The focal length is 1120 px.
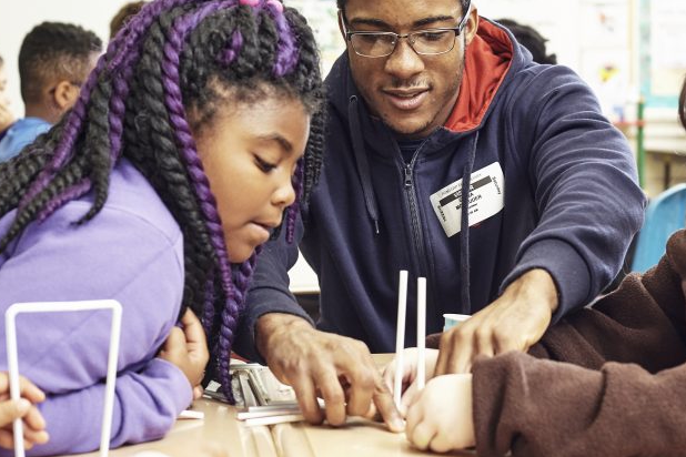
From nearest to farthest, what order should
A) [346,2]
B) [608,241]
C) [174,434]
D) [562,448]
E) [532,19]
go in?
[562,448], [174,434], [608,241], [346,2], [532,19]

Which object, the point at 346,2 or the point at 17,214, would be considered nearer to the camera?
the point at 17,214

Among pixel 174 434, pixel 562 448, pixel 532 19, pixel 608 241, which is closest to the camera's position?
pixel 562 448

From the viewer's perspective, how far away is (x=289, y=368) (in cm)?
132

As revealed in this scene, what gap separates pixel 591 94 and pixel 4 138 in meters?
2.33

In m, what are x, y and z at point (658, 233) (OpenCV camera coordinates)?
(0.95, 0.02, 3.32)

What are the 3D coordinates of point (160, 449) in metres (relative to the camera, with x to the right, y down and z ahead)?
(-0.18, 0.22, 1.14)

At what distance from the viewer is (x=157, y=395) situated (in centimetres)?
118

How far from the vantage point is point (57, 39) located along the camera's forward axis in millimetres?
3794

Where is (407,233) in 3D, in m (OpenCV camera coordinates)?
(0.11, 0.01, 1.87)

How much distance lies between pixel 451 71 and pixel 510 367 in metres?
0.82

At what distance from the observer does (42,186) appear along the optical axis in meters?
1.18

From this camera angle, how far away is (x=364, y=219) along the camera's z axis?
1.90 meters

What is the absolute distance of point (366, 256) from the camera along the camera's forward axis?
1920mm

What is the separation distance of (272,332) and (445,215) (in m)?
0.53

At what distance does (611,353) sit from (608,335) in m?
0.02

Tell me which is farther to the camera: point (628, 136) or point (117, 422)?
point (628, 136)

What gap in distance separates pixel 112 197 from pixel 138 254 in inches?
3.3

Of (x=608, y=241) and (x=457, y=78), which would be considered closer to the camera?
(x=608, y=241)

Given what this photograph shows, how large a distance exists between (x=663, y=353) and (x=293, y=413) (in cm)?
48

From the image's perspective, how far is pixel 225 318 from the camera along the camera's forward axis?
4.71 feet

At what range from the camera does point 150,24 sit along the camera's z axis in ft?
4.28

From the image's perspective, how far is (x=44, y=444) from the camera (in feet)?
3.59
